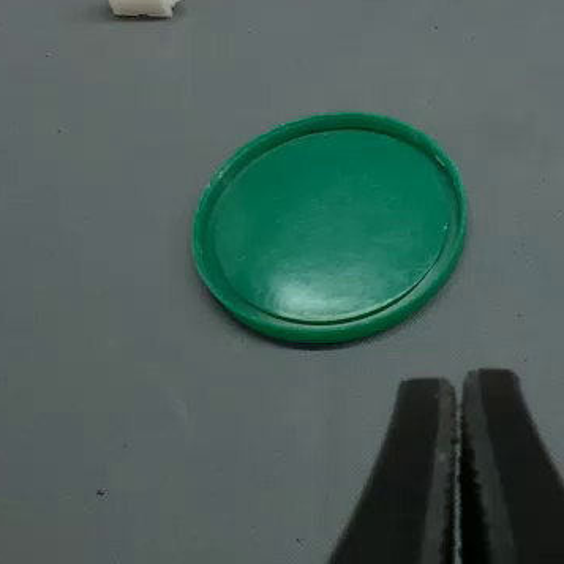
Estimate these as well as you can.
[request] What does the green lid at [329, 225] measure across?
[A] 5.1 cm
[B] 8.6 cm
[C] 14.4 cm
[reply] B
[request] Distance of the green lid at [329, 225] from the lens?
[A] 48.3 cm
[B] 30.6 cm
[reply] B
